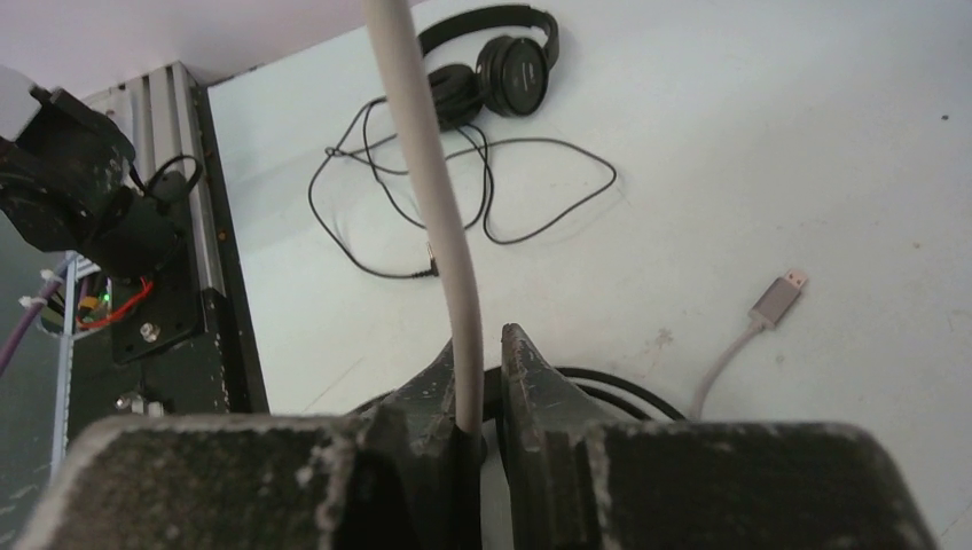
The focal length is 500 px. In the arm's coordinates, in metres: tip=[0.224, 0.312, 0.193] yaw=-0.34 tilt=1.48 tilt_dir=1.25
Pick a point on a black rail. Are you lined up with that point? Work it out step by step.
Black rail: pixel (243, 332)
Where the gripper would land, going straight down: (537, 470)
Gap right in the image: about -0.232 m
Gap up in the image: about 0.114 m
Image right, in the arm's axes = (cos(yaw), sin(yaw)) = (cos(-0.34), sin(-0.34)) = (0.943, -0.333)
Image up, in the arm's axes = (-sin(yaw), cos(yaw)) = (0.333, 0.943)
Move = gap right * image right + gap up * image up = -0.232 * (0.943, -0.333) + 0.114 * (0.333, 0.943) = (-0.181, 0.185) m
New position = tip + move = (0.224, 0.312) + (-0.181, 0.185) = (0.043, 0.497) m
Distance to move = sqrt((-0.181)^2 + 0.185^2) = 0.259 m
Lined up (within 0.02 m)? 0.259 >= 0.02, so no
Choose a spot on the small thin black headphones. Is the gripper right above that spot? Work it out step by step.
Small thin black headphones: pixel (506, 63)
Where the gripper would land, going straight down: (537, 470)
Gap right in the image: about -0.004 m
Gap up in the image: about 0.309 m
Image right, in the arm's axes = (cos(yaw), sin(yaw)) = (cos(-0.34), sin(-0.34)) = (0.943, -0.333)
Image up, in the arm's axes = (-sin(yaw), cos(yaw)) = (0.333, 0.943)
Move = gap right * image right + gap up * image up = -0.004 * (0.943, -0.333) + 0.309 * (0.333, 0.943) = (0.099, 0.293) m
New position = tip + move = (0.224, 0.312) + (0.099, 0.293) = (0.323, 0.605) m
Distance to move = sqrt(0.099^2 + 0.293^2) = 0.309 m
Lined up (within 0.02 m)? 0.309 >= 0.02, so no
